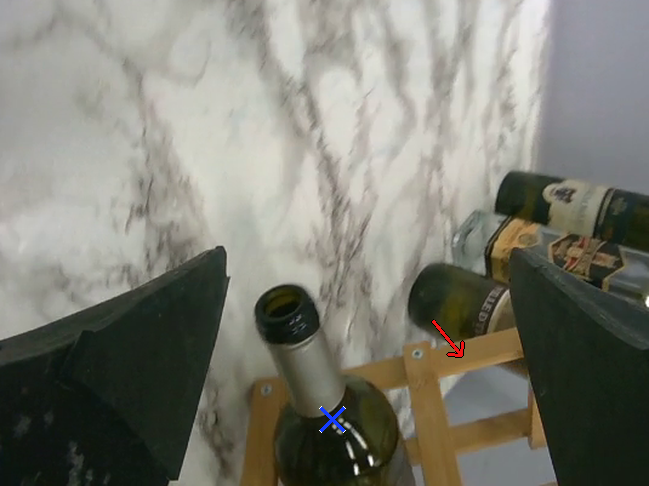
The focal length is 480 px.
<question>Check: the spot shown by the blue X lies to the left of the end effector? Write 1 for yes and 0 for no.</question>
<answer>1</answer>
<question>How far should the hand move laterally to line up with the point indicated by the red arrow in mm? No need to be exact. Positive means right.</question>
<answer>59</answer>
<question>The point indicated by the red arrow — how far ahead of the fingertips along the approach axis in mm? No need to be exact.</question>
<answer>48</answer>
